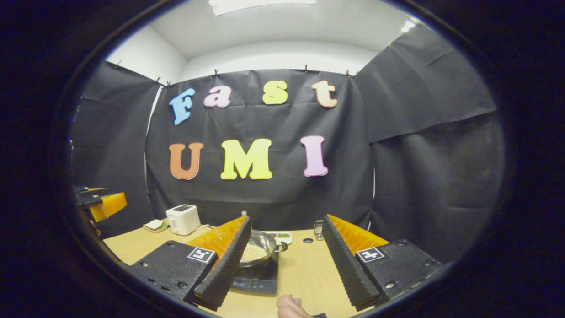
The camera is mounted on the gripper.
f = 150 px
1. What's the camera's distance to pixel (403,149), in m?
0.617 m.
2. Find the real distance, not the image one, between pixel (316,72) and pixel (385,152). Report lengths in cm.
100.4 cm.
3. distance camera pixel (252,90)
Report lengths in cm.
110.7 cm.
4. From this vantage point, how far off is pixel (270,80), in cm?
112.9 cm.
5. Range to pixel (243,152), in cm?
102.0 cm.
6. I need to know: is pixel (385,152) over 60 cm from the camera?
Yep.
